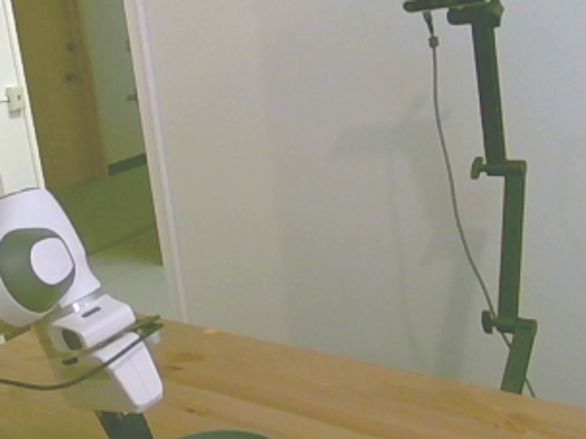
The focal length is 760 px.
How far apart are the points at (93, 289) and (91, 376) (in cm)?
9.5
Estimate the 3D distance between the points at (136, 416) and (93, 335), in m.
0.118
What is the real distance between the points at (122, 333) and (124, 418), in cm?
9.9
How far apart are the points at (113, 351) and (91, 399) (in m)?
0.115
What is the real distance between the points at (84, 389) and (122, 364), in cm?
12.1
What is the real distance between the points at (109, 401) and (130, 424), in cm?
3.4
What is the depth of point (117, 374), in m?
0.751
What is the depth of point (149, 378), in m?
0.765
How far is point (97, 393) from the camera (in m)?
0.824
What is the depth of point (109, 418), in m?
0.859
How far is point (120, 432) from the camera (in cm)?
86.3
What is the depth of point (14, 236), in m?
0.724
